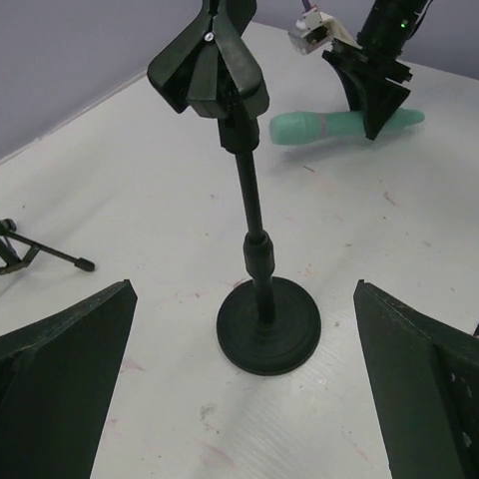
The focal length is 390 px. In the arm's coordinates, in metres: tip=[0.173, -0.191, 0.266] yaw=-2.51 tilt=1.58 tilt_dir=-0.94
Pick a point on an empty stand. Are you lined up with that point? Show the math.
Empty stand: pixel (255, 239)
Where the gripper would land if lowered straight down: (279, 451)
Offset right in the image ≈ -0.005 m
Offset up in the image ≈ 0.112 m
Image right, in the arm's axes = (cos(yaw), sin(yaw)) = (cos(-2.51), sin(-2.51)) = (-0.807, -0.590)
Image up, in the arm's axes = (-sin(yaw), cos(yaw)) = (0.590, -0.807)
Move = offset right × image right + offset up × image up = -0.005 × (-0.807, -0.590) + 0.112 × (0.590, -0.807) = (0.070, -0.087) m
New position = tip + move = (0.173, -0.191) + (0.070, -0.087) = (0.243, -0.278) m
Length of the move = √(0.070² + (-0.087)²) = 0.112 m
Lined up (within 0.02 m)? 0.112 ≥ 0.02, so no
